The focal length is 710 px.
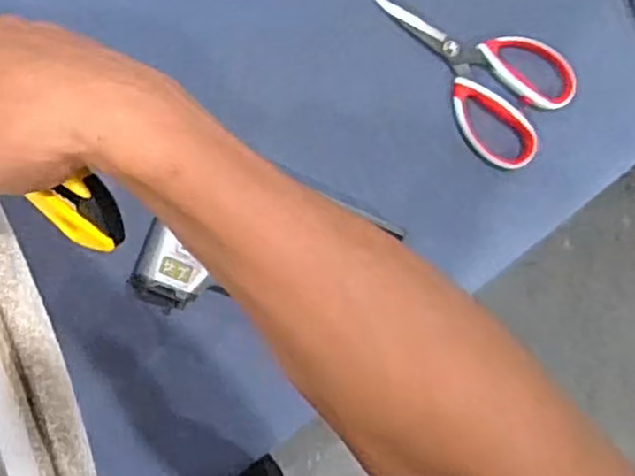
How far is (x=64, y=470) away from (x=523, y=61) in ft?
1.632

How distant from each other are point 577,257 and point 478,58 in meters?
1.036

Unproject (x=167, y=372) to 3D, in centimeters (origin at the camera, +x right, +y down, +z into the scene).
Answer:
(-12.5, 10.9, 57.8)

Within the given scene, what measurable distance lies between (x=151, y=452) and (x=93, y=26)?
347 millimetres

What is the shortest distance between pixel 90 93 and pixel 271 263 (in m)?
0.090

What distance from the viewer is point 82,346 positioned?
22.11 inches

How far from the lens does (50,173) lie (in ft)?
0.878

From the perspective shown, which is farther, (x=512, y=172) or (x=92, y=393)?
(x=512, y=172)

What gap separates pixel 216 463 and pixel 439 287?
1.299 ft

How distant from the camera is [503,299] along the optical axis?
172.9cm

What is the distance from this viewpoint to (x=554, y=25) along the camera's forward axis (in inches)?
26.34

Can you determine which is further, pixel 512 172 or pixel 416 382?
pixel 512 172

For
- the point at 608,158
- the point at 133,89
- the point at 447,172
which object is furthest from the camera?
the point at 608,158

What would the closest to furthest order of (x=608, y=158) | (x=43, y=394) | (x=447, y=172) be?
(x=43, y=394) → (x=447, y=172) → (x=608, y=158)

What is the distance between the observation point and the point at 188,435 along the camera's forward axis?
1.941 feet

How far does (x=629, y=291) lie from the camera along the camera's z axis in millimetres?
1590

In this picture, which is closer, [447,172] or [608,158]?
[447,172]

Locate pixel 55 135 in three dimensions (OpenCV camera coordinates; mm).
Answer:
(-97, -37, 248)

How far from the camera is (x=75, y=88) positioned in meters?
0.248

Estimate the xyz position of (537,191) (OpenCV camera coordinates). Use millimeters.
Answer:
(189, -43, 680)

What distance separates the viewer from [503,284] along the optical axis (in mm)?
1732

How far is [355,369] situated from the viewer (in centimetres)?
26.2

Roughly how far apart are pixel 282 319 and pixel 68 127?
10.4 centimetres
